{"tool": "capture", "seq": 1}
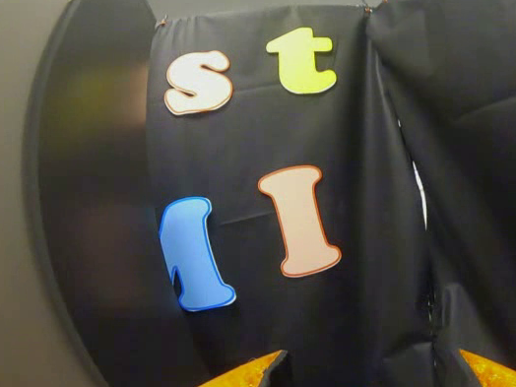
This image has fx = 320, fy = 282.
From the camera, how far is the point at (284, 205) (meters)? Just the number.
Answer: 0.800
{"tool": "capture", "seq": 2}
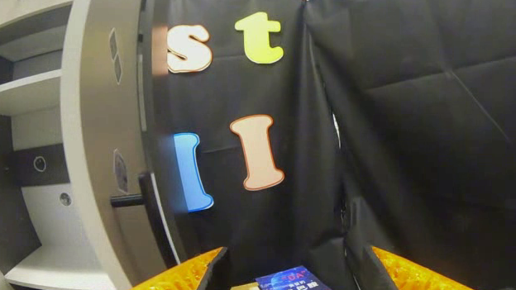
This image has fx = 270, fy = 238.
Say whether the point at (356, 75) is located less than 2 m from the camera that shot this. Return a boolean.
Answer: true
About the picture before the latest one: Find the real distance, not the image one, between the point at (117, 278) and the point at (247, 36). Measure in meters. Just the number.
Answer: 0.841
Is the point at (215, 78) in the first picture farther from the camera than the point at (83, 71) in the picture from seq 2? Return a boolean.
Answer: true
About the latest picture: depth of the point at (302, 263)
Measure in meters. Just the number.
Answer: 1.022
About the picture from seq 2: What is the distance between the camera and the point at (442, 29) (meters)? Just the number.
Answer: 0.475
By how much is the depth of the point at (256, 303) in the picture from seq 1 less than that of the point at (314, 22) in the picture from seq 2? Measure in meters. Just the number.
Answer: 0.243
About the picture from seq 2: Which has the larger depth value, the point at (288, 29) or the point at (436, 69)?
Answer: point at (288, 29)
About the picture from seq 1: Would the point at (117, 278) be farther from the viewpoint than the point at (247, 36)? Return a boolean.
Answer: false
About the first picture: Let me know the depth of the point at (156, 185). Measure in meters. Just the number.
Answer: 0.776
